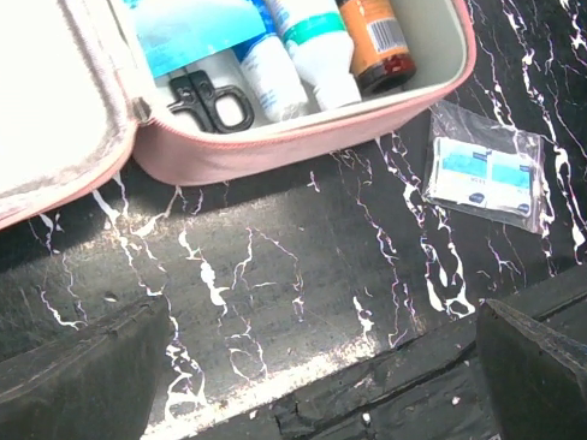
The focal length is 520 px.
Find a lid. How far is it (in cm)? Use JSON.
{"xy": [336, 91], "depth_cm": 32.6}
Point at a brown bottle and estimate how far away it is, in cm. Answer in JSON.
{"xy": [381, 60], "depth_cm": 34.6}
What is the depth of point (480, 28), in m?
0.475
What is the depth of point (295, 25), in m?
0.326
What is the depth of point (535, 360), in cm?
10.9
